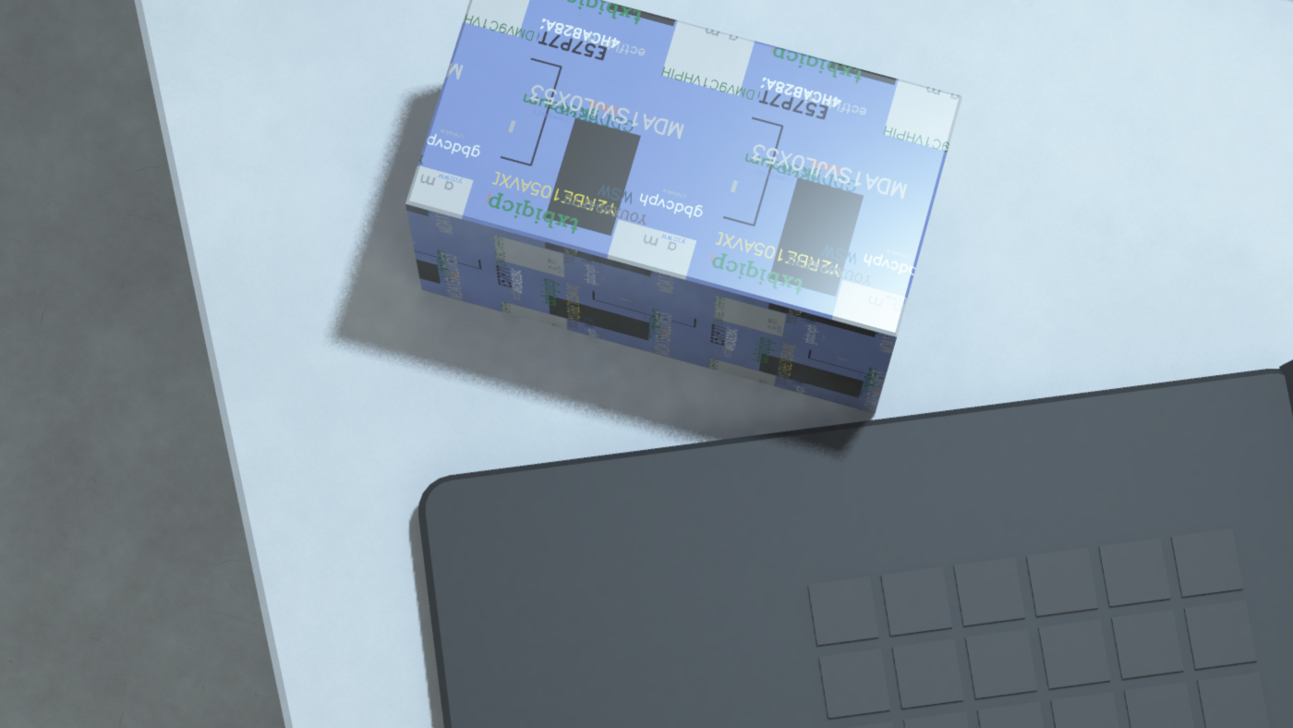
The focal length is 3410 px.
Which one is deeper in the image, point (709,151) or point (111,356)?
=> I'd go with point (111,356).
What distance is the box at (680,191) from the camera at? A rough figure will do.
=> I'd estimate 840 mm.
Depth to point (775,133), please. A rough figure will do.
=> About 844 mm.
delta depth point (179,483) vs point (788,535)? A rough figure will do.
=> Depth difference is 715 mm.
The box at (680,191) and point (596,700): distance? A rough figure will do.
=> Somewhere around 133 mm.
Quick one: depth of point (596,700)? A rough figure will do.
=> Its depth is about 869 mm.
